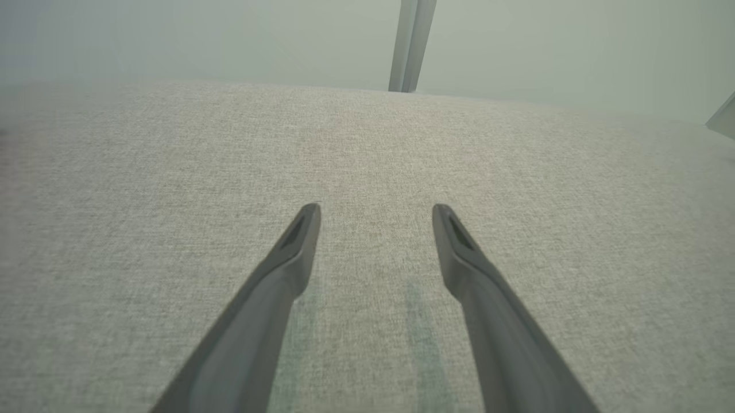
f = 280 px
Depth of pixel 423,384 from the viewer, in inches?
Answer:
Roughly 4.2 inches.
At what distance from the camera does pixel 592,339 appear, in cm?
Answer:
Roughly 12.4 centimeters.
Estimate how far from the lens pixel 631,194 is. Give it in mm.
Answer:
Roughly 210 millimeters.
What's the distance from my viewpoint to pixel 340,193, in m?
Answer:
Roughly 0.174 meters.
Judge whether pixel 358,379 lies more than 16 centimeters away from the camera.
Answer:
No.
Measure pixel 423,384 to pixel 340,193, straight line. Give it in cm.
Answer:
Roughly 10.8 centimeters.
